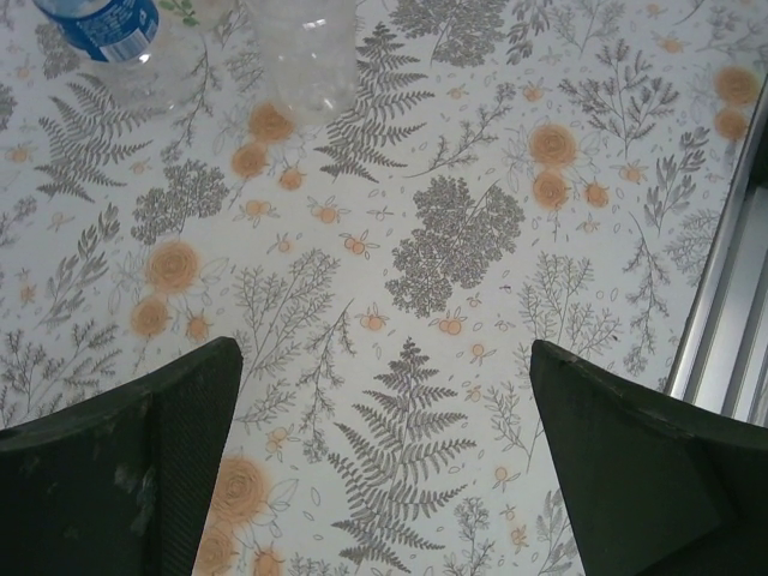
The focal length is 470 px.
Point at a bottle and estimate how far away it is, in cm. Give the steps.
Location: (305, 39)
Edge pixels: (263, 62), (355, 61)
Span in pixels = sqrt((355 - 263)**2 + (62 - 61)**2) = 92 px
Real span ~ 7.4 cm
Distance from the camera = focal length * real span / span in pixels = 470 * 7.4 / 92 = 37.8 cm
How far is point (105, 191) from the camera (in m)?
0.38
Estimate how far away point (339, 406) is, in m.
0.34
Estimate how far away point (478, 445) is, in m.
0.34
